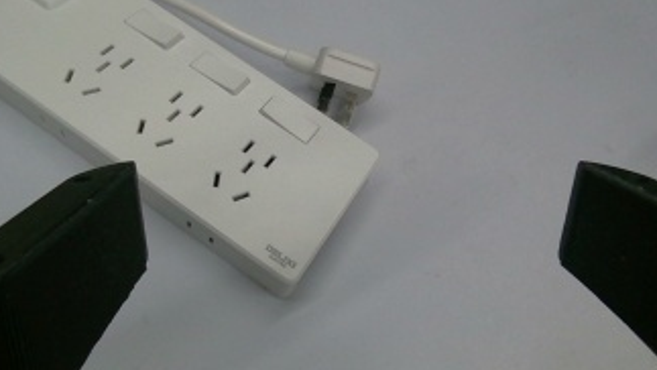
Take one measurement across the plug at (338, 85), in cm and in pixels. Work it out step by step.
Real size ≈ 3.2 cm
Opposite edges: (316, 76), (367, 97)
Size in the image = √((367 - 316)² + (97 - 76)²) = 55 px
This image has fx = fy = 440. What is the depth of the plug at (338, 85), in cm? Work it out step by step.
Distance = focal length × real size / size in the image = 440 × 3.2 / 55 = 25.6 cm
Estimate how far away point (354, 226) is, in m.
0.234
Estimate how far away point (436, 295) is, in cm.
22.6
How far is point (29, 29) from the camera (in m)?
0.217
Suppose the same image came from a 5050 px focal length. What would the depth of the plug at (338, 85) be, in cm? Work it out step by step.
Distance = focal length × real size / size in the image = 5050 × 3.2 / 55 = 293.8 cm
